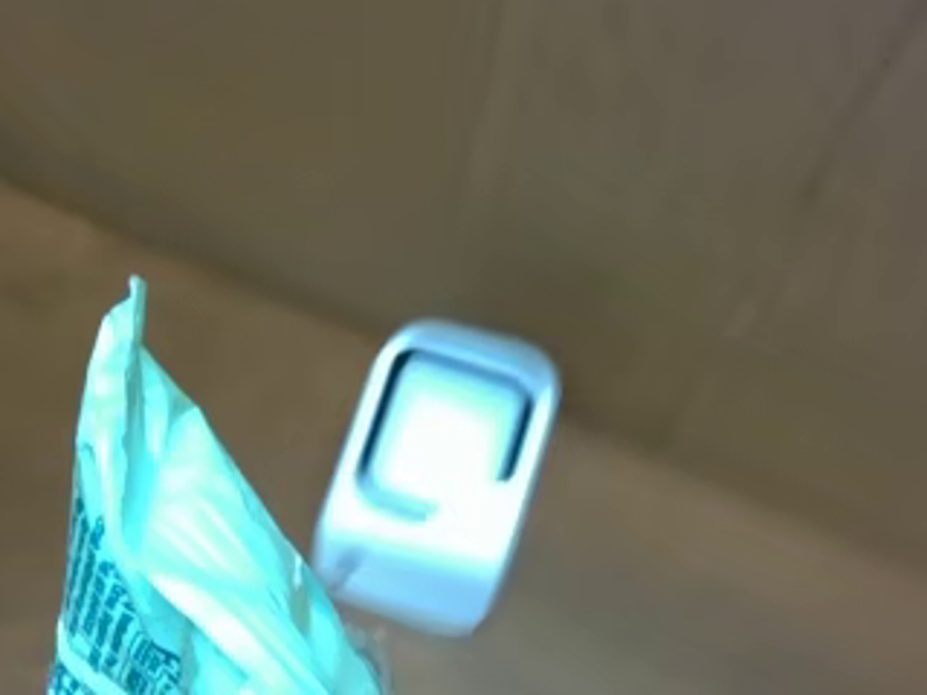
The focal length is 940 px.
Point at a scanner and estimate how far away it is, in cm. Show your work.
Pixel: (438, 473)
Edges: (388, 617), (484, 332)
Size in pixels = √((484 − 388)² + (617 − 332)²) = 301 px
True size ≈ 15.0 cm
Depth = focal length × true size ÷ size in pixels = 940 × 15.0 ÷ 301 = 46.8 cm
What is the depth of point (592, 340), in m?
0.500
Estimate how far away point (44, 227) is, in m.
0.617
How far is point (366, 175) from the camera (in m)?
0.496
